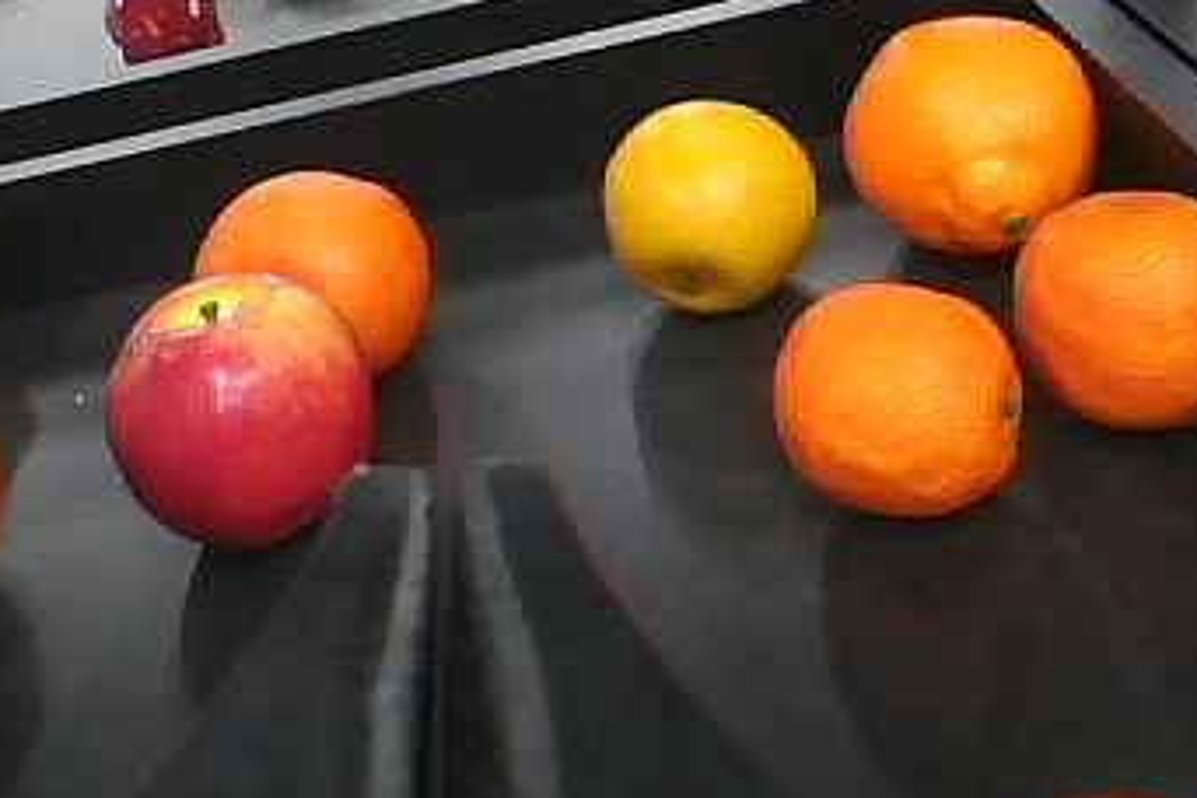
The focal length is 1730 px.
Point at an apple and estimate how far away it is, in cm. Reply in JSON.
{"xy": [239, 407], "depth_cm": 59.3}
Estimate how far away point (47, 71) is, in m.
1.23
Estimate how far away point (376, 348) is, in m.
0.69
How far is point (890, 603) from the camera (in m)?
0.52
